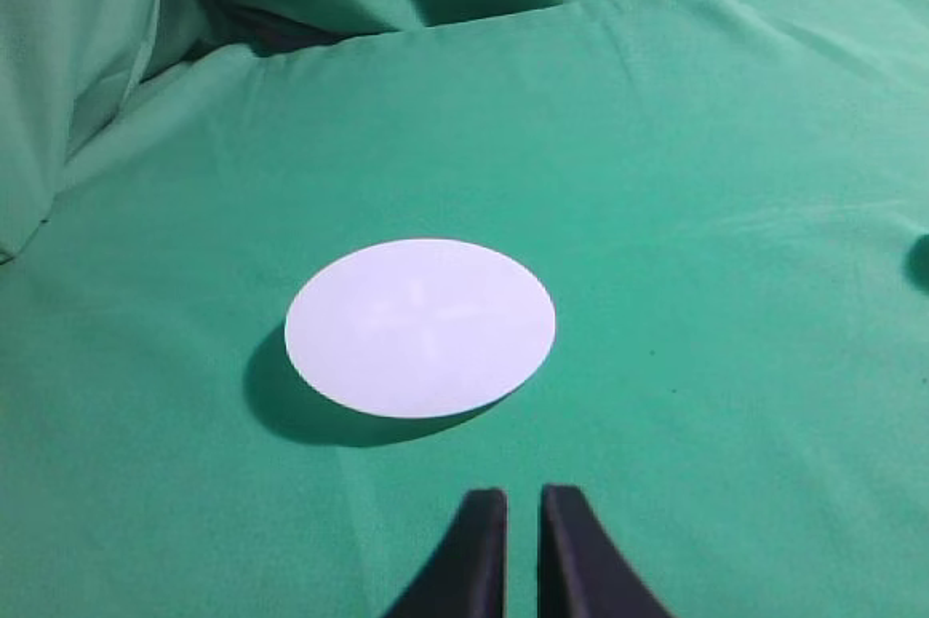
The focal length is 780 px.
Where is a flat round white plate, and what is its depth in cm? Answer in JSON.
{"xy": [421, 324], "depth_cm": 34.9}
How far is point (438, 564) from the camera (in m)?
0.09
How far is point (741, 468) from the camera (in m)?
0.28
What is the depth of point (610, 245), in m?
0.39
